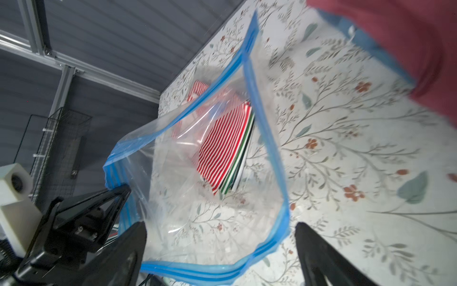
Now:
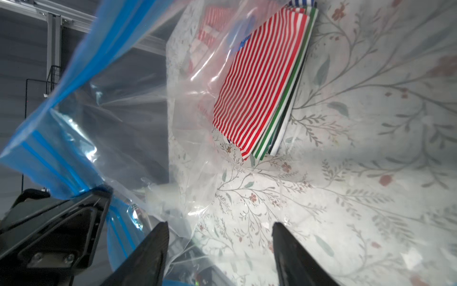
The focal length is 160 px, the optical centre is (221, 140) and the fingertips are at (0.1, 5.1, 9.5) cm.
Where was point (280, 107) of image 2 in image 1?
[238, 157]
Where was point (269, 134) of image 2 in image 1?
[231, 175]
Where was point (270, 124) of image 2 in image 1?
[231, 168]
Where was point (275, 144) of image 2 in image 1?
[235, 183]
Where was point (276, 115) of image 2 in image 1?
[235, 162]
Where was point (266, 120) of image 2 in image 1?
[228, 164]
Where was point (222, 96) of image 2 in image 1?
[202, 147]
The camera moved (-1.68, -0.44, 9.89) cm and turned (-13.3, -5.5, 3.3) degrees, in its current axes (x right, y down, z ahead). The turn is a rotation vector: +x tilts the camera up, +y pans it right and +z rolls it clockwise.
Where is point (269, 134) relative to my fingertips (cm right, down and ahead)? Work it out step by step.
Match in image 1: (231, 175)
Lens distortion: small
Without the rotation = (231, 175) rotated by (13.3, 5.5, -3.3) degrees = (247, 136)
Parallax in x = 247 − 269 = -22 px
Pixels from centre = 247 − 221 = 26 px
Depth = (focal length × move right − pixels from centre × move ahead) / parallax = (160 × (-1.68) − 26 × 9.89) / (-22) = (-268.8 − 257.14) / (-22) = -525.94 / (-22) = 23.9 cm
Right of the camera = (x − centre x) × depth / focal length = (269 − 221) × 23.9 / 160 = 7.2 cm
Down from the camera = (y − centre y) × depth / focal length = (134 − 140) × 23.9 / 160 = -0.9 cm
From the fingertips = (right, down, depth) − fingertips = (7.2, -0.9, 23.9) − (0.1, 5.1, 9.5) = (7.1, -6.0, 14.4) cm
Between the fingers? no
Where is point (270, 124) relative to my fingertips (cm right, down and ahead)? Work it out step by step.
Match in image 1: (231, 168)
Lens distortion: small
Without the rotation = (231, 168) rotated by (13.3, 5.5, -3.3) degrees = (247, 130)
Parallax in x = 247 − 270 = -23 px
Pixels from centre = 247 − 221 = 26 px
Depth = (focal length × move right − pixels from centre × move ahead) / parallax = (160 × (-1.68) − 26 × 9.89) / (-23) = (-268.8 − 257.14) / (-23) = -525.94 / (-23) = 22.9 cm
Right of the camera ≈ 7.0 cm
Down from the camera ≈ -2.1 cm
From the fingertips = (right, down, depth) − fingertips = (7.0, -2.1, 22.9) − (0.1, 5.1, 9.5) = (6.9, -7.2, 13.4) cm
Between the fingers? no
